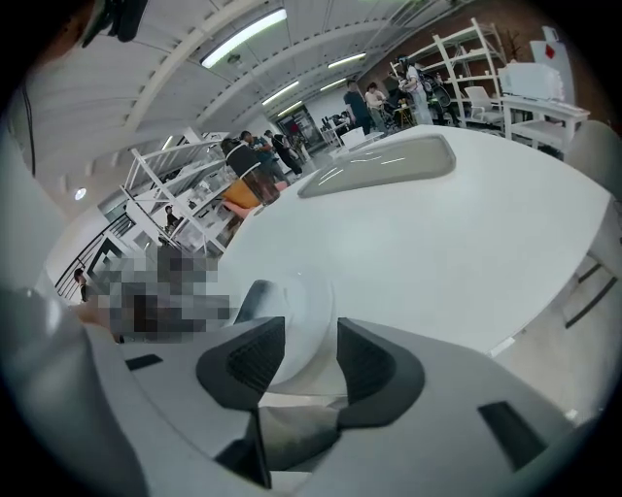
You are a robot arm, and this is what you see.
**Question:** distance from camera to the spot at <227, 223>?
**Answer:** 1.965 metres

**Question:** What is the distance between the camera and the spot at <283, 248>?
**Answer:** 0.260 metres

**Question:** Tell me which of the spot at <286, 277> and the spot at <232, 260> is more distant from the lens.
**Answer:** The spot at <232, 260>

